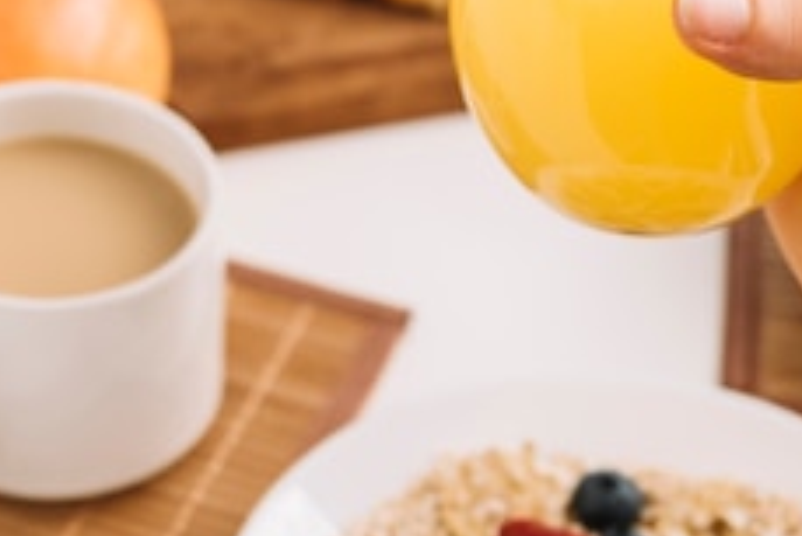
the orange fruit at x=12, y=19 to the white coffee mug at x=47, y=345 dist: 12.2 cm
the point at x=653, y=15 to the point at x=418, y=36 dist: 28.7 cm
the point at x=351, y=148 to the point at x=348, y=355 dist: 9.3 cm
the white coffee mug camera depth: 92.1 cm
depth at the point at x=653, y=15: 80.1 cm
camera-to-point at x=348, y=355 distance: 99.8 cm
